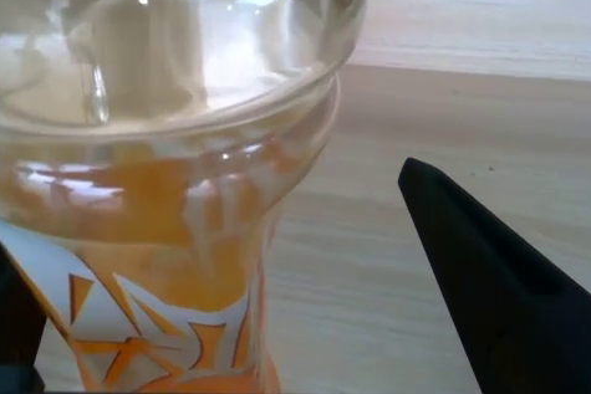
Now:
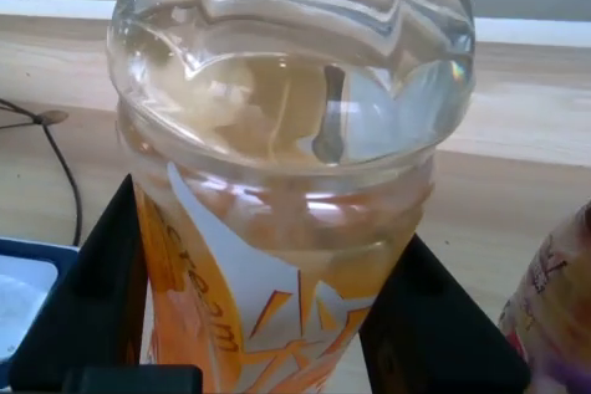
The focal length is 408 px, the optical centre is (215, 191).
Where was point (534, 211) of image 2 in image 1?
[575, 132]
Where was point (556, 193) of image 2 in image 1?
out of view
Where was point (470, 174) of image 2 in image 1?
[495, 95]
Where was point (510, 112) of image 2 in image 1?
[545, 17]
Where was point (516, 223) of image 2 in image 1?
[557, 144]
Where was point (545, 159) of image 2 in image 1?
[580, 76]
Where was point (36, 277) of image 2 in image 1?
out of view
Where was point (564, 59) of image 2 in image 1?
out of view
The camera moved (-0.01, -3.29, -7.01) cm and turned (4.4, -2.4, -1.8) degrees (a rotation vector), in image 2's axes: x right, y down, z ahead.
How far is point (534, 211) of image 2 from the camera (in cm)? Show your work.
Match in image 1: (575, 132)
Lens distortion: small
Without the rotation = (575, 132) rotated by (-4.4, 2.4, 1.8) degrees = (605, 174)
Disparity in x = 605 − 534 = 71 px
Pixels from centre = 605 − 215 = 390 px
Depth = (focal length × move right − pixels from centre × move ahead) ÷ disparity = (408 × (-0.01) − 390 × (-7.01)) ÷ 71 = (-4.08 − (-2733.9)) ÷ 71 = 2729.82 ÷ 71 = 38.4 cm
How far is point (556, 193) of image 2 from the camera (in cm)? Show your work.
Match in image 1: out of view, so can't triangulate
Depth by eye ≈ 40.1 cm
